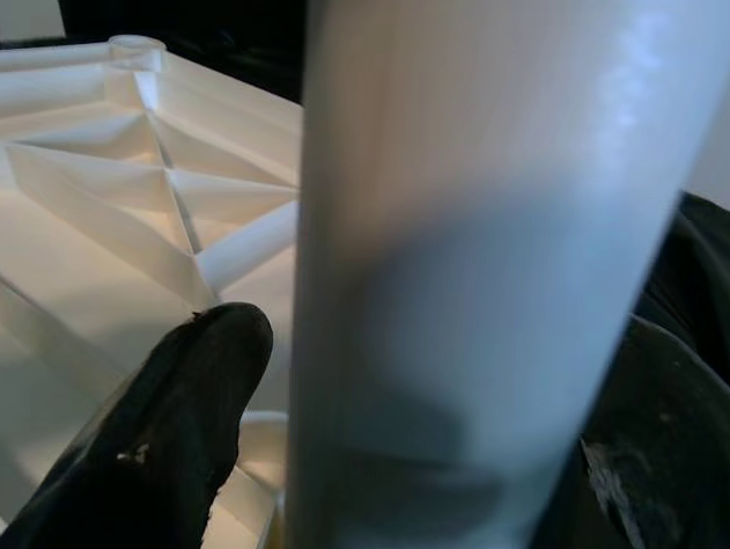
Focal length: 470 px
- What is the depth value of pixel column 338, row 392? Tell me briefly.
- Looks like 6.8cm.
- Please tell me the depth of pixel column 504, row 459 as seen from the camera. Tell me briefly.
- About 6.5cm.
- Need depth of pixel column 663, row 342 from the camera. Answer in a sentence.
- It's about 6.8cm away.
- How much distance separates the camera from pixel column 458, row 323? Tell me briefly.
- 5.7cm.
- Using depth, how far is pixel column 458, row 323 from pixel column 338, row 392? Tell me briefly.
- Looks like 2.2cm.
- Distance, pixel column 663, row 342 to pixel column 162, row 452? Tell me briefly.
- roughly 7.1cm
